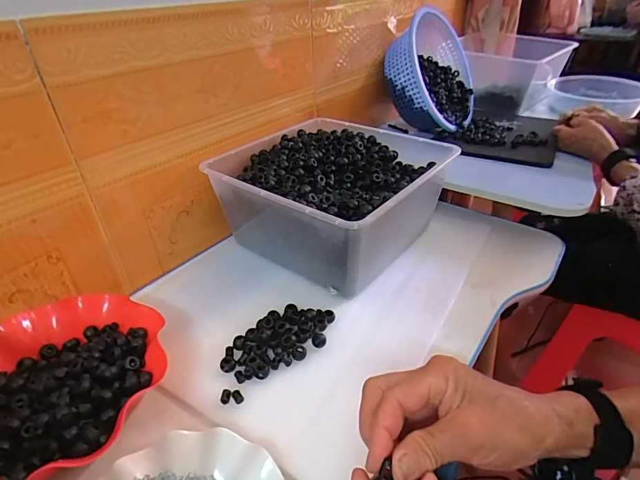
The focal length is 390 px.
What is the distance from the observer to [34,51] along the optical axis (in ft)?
1.300

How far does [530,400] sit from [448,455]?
2.80 inches

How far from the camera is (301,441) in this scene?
0.372 metres

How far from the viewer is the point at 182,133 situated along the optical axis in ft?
1.854

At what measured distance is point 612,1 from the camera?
1975 mm

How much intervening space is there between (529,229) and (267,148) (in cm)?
48.9

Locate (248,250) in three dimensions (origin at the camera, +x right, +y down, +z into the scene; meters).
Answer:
(-0.118, 0.018, 0.636)

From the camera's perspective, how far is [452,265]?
60.0 cm

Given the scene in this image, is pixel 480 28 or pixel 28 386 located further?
pixel 480 28

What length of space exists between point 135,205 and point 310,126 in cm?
36.1

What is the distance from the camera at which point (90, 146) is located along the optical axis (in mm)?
467

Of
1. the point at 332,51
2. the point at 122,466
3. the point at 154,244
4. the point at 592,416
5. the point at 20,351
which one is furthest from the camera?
the point at 332,51

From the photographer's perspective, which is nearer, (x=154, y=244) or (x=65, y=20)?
(x=65, y=20)

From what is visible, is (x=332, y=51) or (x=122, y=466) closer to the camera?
(x=122, y=466)

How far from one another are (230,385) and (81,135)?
338 millimetres

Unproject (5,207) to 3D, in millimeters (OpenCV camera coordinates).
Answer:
(-337, -35, 415)

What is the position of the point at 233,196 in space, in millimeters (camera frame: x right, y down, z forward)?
(-126, -64, 565)

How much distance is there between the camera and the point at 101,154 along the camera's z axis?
48.1cm

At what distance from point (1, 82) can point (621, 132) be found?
1077 millimetres

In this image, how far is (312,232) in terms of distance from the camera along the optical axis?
491mm

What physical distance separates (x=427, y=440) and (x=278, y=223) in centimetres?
34.8

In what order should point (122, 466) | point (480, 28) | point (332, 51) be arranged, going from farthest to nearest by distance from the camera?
point (480, 28), point (332, 51), point (122, 466)

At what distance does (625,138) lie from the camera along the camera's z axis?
84.8 cm
